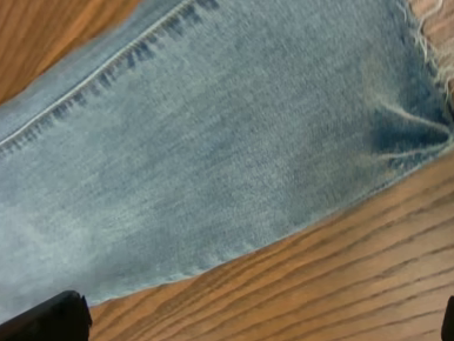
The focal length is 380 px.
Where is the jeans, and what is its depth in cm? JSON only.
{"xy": [252, 107], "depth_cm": 19.3}
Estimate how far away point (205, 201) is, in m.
0.228
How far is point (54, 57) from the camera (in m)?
0.237
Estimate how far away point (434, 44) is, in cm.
15.0
